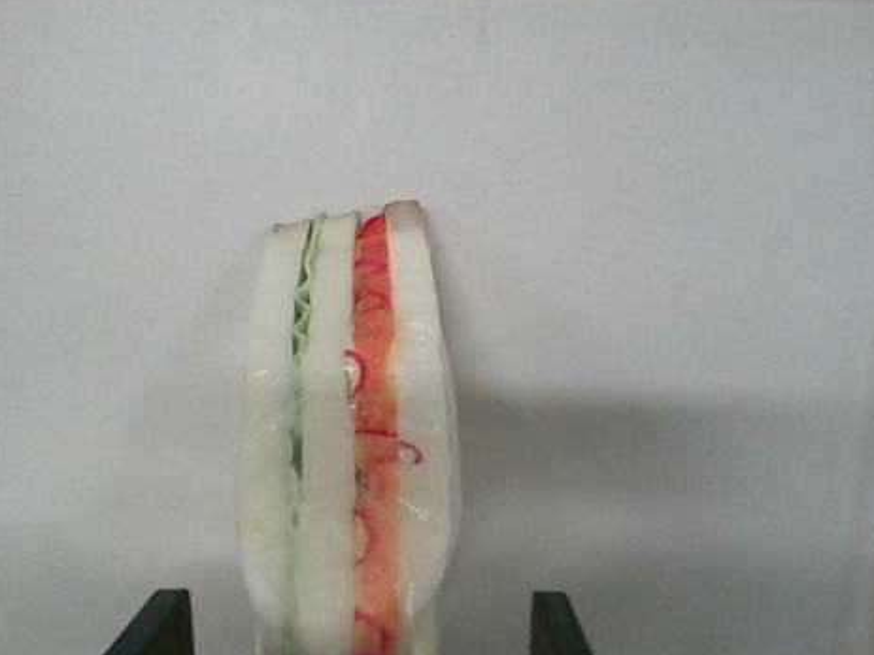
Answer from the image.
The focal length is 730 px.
Estimate how far from the lens the sandwich @ [340, 504] is. No need to be exact. Don't use digits.
=> sixteen centimetres
